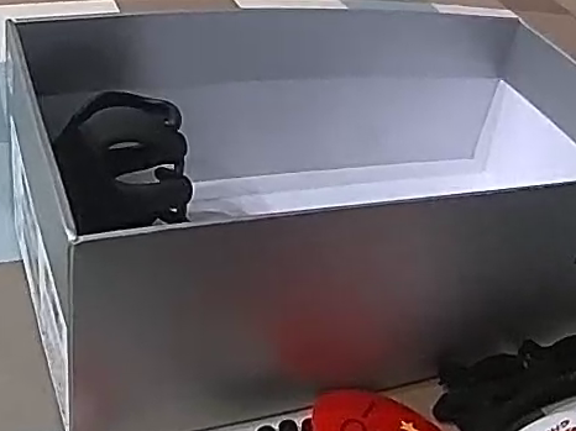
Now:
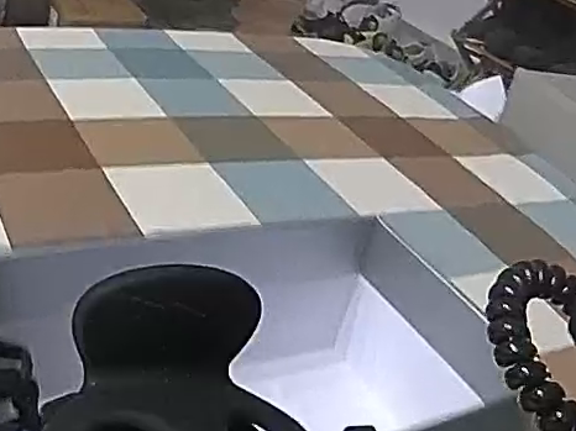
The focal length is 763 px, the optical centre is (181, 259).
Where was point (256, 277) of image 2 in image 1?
[402, 63]
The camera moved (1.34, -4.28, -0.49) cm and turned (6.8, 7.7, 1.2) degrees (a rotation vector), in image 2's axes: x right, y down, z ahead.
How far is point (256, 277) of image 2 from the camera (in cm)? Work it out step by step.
Match in image 1: (402, 63)
Lens distortion: too large to triangulate
Estimated depth ~ 25.9 cm
